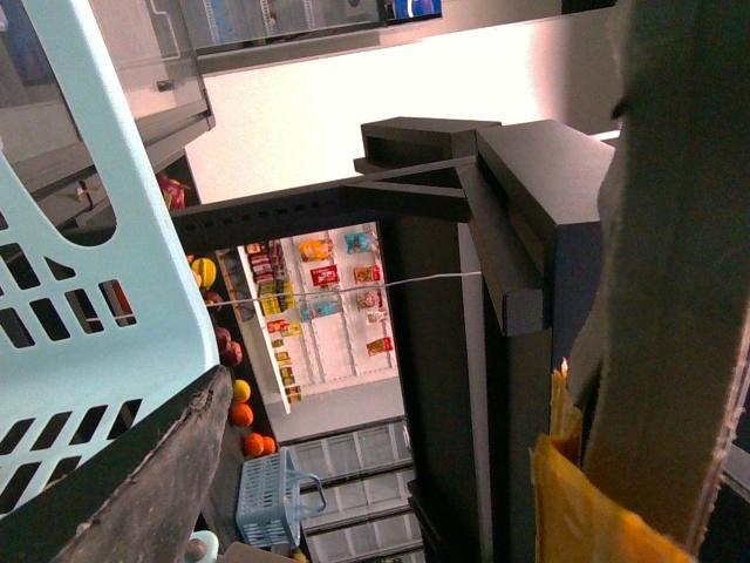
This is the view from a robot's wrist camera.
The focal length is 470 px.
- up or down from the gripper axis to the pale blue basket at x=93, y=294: Down
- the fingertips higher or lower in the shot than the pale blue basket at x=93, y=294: Lower
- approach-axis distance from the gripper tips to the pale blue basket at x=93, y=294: 115 mm
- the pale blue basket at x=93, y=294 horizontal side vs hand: Left
